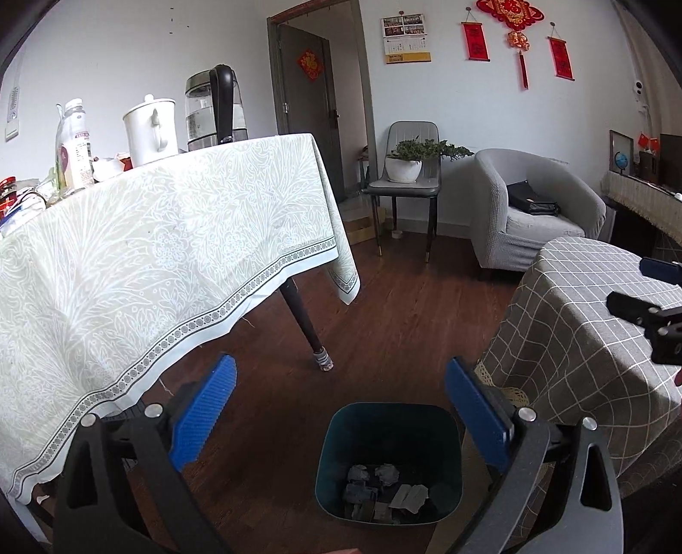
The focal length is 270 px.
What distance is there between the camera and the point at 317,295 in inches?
51.12

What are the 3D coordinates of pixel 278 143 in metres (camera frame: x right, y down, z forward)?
(-0.114, -0.247, 0.437)

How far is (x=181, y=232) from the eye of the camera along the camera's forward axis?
1.016ft

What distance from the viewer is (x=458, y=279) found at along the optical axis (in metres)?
1.292

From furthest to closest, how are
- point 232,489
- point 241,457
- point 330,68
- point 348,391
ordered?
point 330,68, point 348,391, point 241,457, point 232,489

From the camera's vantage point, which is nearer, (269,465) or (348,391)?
(269,465)

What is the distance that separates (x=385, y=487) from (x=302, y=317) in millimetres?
518

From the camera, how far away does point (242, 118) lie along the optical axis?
515 mm

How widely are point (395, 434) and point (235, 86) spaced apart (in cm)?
84.4

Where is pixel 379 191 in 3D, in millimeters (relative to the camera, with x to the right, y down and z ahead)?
(216, -486, 1433)

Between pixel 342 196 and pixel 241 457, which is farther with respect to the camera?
pixel 342 196

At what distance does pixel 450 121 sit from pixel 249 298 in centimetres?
169.6

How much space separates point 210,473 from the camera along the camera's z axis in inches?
20.40

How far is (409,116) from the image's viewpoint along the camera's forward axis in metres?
1.529

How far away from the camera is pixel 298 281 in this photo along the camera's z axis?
1.434 metres

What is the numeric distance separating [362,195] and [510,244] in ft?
7.549

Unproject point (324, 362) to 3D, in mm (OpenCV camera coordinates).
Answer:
(-54, 286, 851)

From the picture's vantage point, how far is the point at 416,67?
1316 millimetres

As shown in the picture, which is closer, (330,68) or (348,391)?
(348,391)

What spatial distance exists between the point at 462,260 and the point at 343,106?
2.166 m

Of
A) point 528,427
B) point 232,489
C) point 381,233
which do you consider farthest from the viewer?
point 381,233

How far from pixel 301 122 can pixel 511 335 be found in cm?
248.3

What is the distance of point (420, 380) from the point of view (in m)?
0.785
